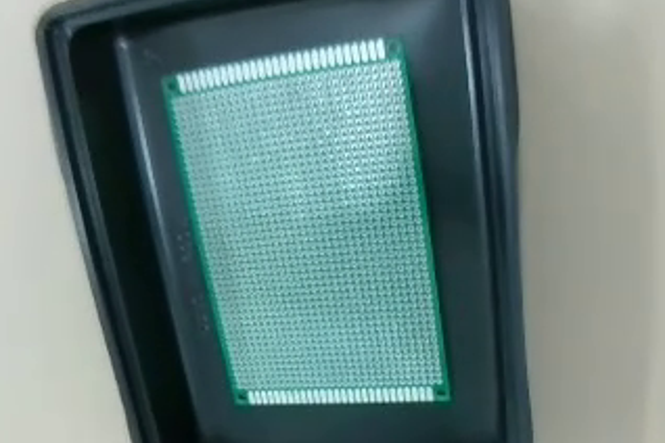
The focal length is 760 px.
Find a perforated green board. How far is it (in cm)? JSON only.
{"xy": [293, 141], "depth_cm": 23.0}
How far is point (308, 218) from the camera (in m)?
0.239
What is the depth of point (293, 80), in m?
0.222
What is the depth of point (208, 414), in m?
0.279
